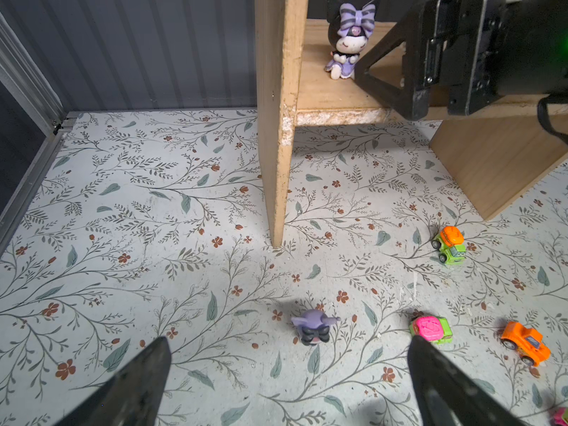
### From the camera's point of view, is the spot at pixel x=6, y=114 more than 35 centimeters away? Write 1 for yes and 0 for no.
1

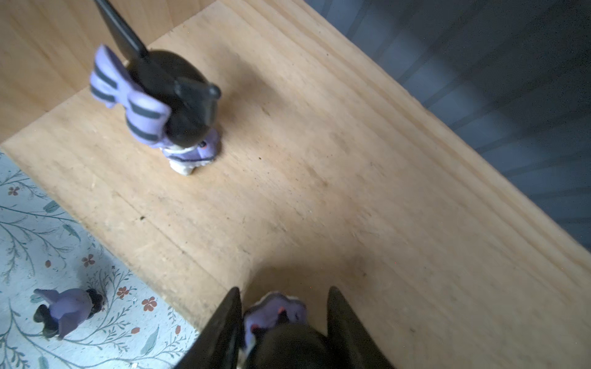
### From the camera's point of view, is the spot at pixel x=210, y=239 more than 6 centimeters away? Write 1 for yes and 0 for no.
1

